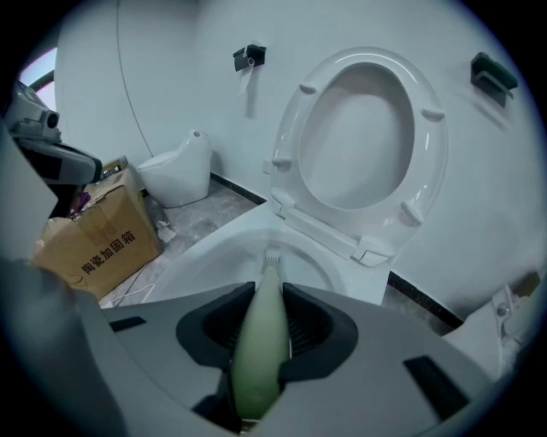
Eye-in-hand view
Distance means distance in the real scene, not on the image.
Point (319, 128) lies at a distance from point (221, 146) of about 112.9 centimetres.
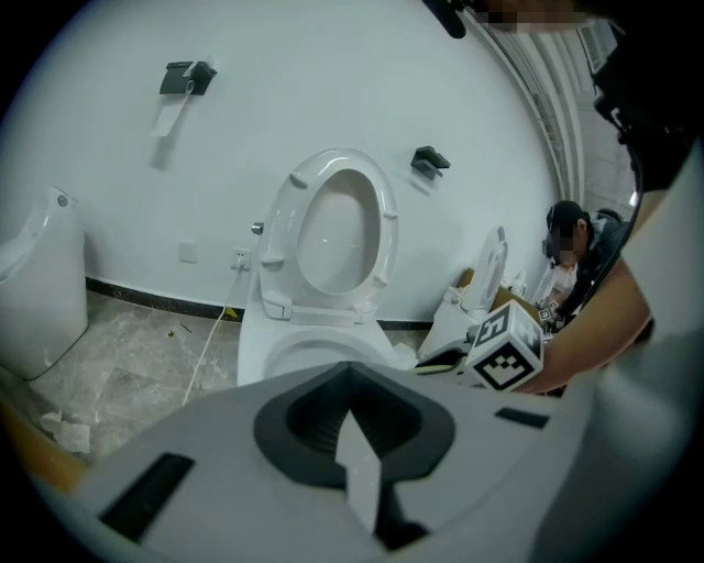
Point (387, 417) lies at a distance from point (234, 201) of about 77.9 centimetres.
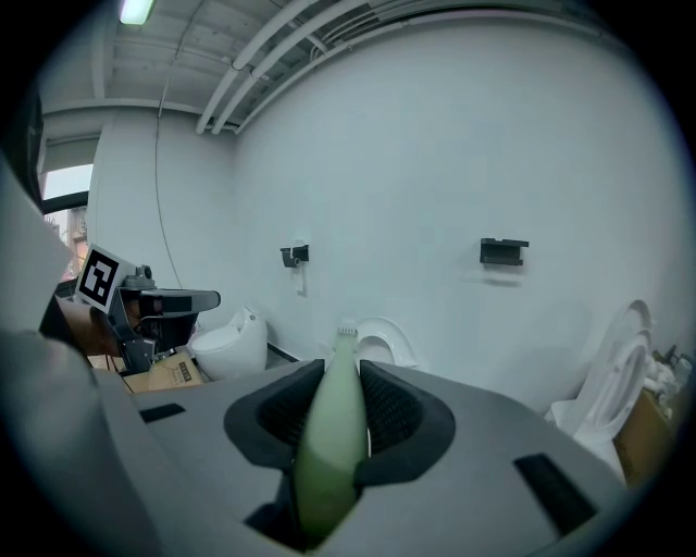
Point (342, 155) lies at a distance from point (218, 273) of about 166.8 centimetres.
